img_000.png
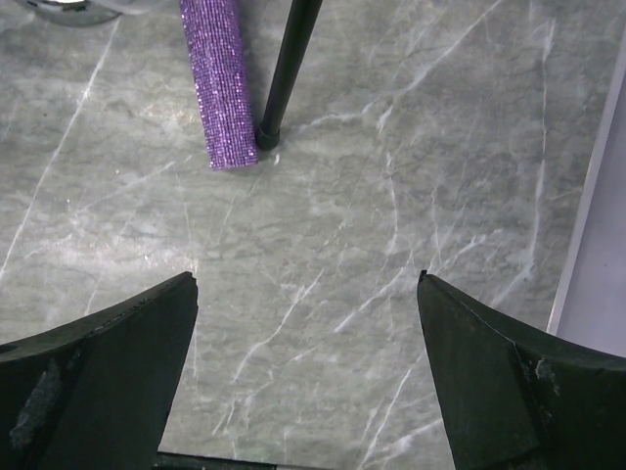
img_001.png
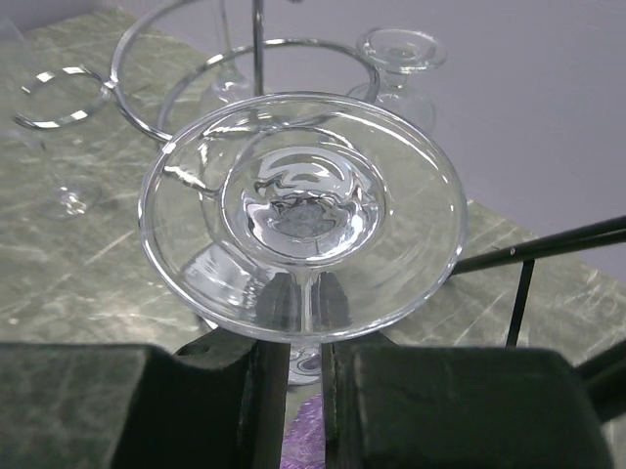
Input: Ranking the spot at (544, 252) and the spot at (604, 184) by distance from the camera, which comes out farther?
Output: the spot at (604, 184)
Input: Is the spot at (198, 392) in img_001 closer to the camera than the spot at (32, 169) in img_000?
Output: yes
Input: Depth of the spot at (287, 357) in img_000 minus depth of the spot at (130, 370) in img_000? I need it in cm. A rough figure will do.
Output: approximately 25cm
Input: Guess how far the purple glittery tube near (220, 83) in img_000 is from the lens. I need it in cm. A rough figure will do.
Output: approximately 27cm
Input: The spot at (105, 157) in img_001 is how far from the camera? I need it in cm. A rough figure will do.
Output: approximately 49cm
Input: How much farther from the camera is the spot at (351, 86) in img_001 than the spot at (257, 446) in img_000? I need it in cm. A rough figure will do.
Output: 17cm
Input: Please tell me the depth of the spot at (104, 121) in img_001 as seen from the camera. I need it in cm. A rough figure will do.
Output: approximately 54cm
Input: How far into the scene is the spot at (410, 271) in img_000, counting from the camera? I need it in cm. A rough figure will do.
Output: approximately 33cm
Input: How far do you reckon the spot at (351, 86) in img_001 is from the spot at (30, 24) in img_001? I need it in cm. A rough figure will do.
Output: approximately 62cm
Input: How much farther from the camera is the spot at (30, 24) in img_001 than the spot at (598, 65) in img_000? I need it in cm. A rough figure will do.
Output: 38cm
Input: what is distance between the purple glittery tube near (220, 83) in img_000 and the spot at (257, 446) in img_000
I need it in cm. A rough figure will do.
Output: approximately 32cm
